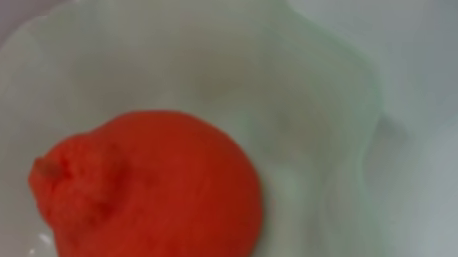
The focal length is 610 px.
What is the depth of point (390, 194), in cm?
24.8
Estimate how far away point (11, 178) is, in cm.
27.9
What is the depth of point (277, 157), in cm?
26.6
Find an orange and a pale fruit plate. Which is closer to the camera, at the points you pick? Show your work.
Orange: at (151, 210), depth ≈ 21.3 cm
Pale fruit plate: at (316, 88), depth ≈ 24.0 cm
Comparison: 21.3 < 24.0
Closer: orange
